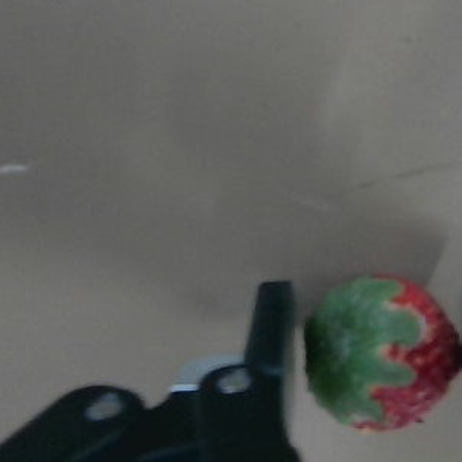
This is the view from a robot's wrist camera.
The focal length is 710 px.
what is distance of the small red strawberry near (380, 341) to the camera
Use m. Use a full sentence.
The range from the camera to the small red strawberry near (380, 341) is 0.140m.

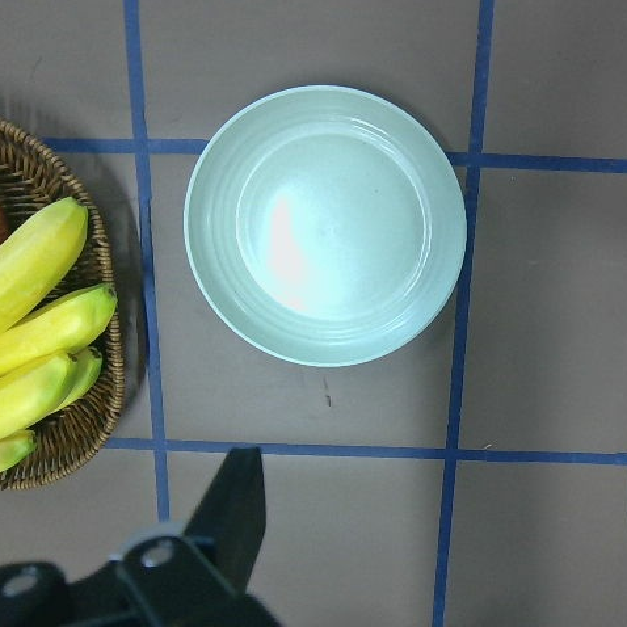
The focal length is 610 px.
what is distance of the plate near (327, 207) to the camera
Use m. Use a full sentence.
The range from the camera to the plate near (327, 207) is 0.444m.

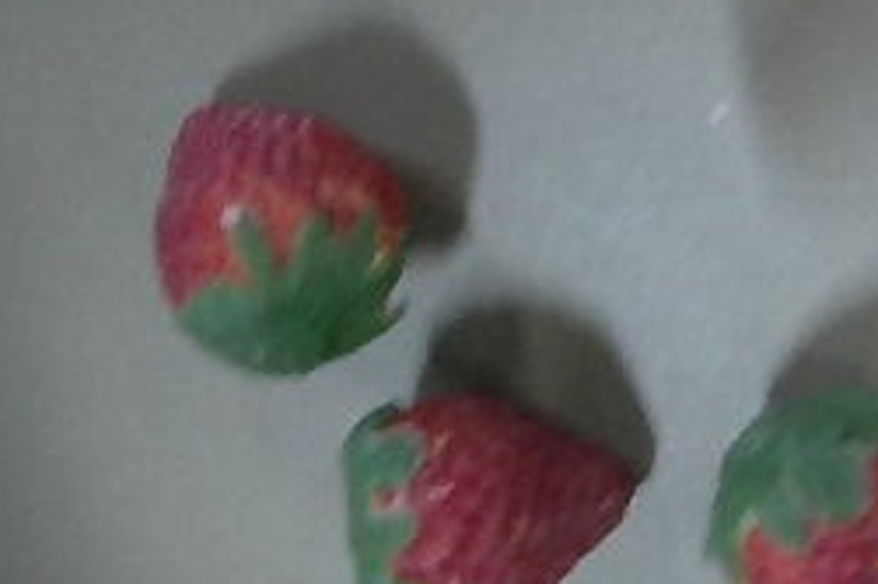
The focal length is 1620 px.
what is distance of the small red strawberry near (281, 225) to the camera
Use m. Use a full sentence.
The range from the camera to the small red strawberry near (281, 225) is 0.191m.

